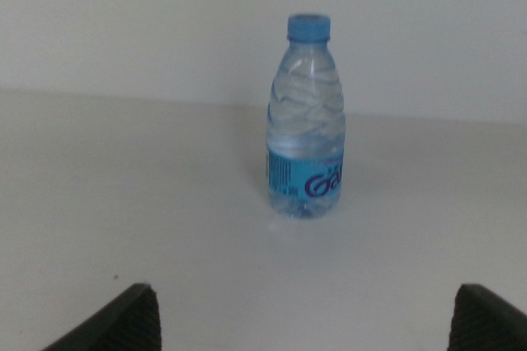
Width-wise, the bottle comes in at 2.4 inches.
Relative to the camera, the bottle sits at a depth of 14.9 inches.
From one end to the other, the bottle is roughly 6.4 inches.
